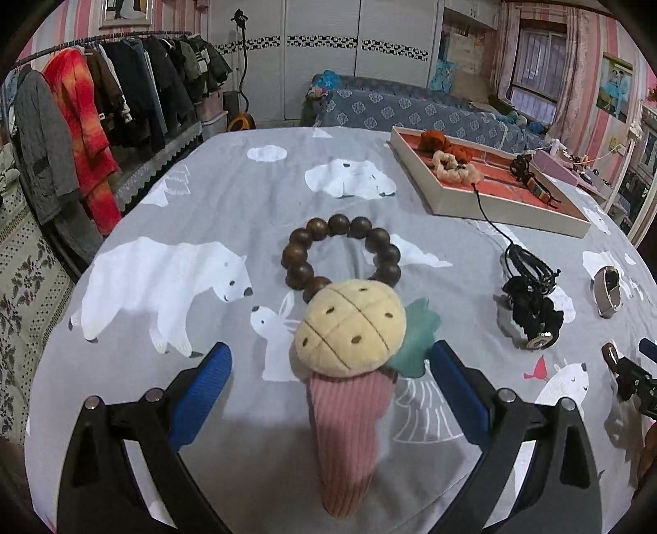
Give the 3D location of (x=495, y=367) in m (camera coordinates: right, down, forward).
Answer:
(0.116, 0.068, 0.139)

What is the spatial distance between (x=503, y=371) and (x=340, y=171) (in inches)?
11.04

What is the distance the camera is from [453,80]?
249.8cm

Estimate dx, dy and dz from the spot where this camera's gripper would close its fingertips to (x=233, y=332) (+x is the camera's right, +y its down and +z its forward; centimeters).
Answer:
(-6.1, 0.6, 2.0)

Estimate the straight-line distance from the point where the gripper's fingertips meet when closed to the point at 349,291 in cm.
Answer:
2.6

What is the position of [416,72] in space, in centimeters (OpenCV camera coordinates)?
(118.5, -266.3, 250.2)

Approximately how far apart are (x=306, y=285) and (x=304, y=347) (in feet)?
0.21

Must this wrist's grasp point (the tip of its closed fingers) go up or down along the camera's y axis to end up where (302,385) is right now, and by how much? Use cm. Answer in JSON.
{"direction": "down", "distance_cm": 3.1}

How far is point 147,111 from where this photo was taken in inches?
37.08

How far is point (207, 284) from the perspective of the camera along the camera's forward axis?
176mm

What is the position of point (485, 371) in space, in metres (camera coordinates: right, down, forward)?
(0.106, 0.069, 0.138)

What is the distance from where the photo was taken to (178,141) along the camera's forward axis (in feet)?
5.23

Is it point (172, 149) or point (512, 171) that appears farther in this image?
point (172, 149)

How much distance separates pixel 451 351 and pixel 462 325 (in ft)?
0.27

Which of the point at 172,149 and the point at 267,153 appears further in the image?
the point at 172,149

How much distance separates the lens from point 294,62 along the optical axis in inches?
95.52

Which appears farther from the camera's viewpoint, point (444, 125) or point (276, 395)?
point (444, 125)

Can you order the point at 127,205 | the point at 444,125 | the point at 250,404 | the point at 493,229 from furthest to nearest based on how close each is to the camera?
the point at 444,125 → the point at 127,205 → the point at 493,229 → the point at 250,404

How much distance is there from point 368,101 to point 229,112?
2139mm

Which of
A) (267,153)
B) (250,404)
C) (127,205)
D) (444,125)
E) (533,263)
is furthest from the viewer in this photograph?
(444,125)

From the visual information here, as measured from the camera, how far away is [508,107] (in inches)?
83.26

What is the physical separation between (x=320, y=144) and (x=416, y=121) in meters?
1.32

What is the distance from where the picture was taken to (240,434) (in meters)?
0.11

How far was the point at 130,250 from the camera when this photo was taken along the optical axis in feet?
0.62

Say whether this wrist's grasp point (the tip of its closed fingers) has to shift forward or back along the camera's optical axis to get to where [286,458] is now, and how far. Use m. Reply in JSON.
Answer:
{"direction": "back", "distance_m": 0.029}

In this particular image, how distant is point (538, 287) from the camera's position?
0.17 meters

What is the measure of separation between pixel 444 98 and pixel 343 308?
3581 mm
